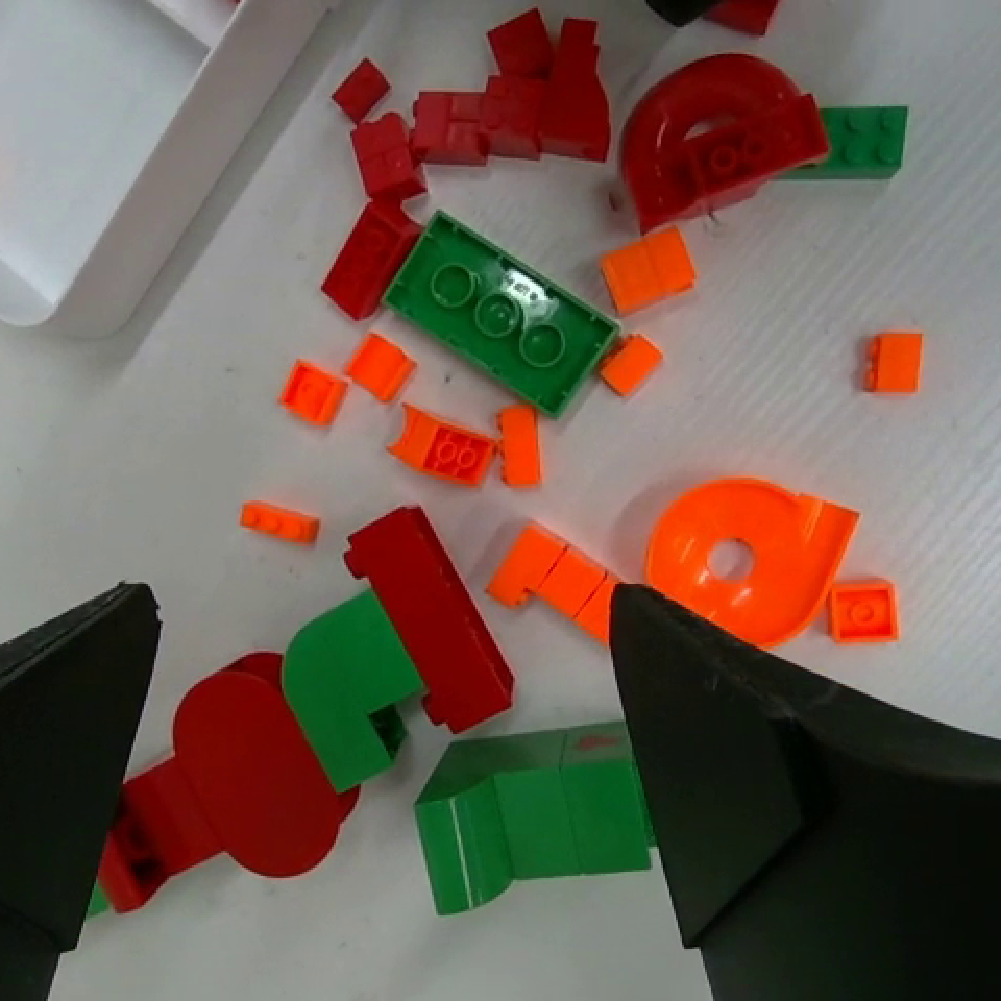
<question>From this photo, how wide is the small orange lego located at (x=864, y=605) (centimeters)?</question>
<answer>1.7 centimeters</answer>
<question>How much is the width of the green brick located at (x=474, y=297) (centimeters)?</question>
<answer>3.0 centimeters</answer>
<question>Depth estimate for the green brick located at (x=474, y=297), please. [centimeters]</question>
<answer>24.1 centimeters</answer>
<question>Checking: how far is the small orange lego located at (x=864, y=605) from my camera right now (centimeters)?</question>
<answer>22.0 centimeters</answer>
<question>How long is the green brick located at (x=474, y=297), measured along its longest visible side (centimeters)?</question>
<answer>6.4 centimeters</answer>
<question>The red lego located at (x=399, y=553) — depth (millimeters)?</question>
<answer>228 millimeters</answer>
